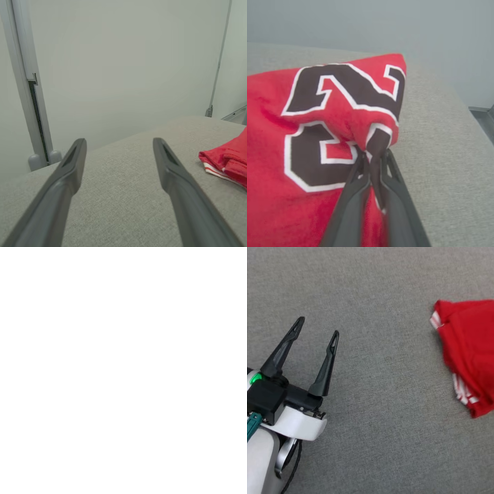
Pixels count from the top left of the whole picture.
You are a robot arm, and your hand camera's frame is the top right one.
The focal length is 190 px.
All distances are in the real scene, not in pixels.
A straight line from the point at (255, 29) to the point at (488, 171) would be 657 mm long.
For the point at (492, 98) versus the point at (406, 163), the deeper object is the point at (492, 98).
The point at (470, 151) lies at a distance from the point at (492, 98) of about 728 mm.
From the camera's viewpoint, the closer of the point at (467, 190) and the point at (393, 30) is the point at (467, 190).
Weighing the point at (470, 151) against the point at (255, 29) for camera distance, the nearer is the point at (470, 151).
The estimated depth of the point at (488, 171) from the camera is 189 mm.
